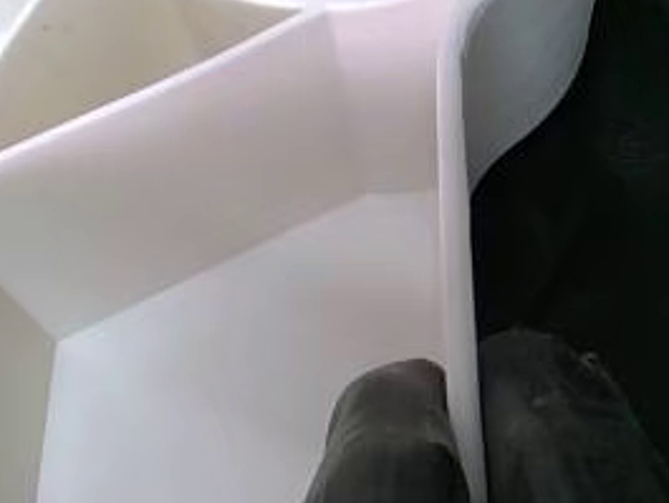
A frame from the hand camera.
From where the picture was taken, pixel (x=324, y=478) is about 72 mm away.
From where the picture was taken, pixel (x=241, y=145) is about 127 mm away.
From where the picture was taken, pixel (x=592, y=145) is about 158 mm away.
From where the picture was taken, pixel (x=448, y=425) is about 77 mm away.
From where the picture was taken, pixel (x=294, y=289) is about 140 mm away.
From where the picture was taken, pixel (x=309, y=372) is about 134 mm away.
